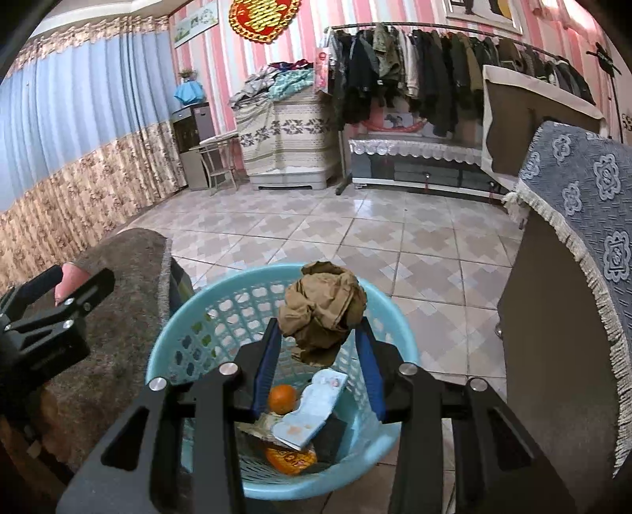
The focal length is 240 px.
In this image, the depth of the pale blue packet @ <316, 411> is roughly 11.6 inches.
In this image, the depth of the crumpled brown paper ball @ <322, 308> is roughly 4.3 inches.
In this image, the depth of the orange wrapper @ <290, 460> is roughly 9.6 inches.
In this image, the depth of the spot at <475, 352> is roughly 24.8 inches.
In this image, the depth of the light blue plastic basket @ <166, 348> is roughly 8.0 inches.
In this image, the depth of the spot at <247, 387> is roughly 2.7 inches.
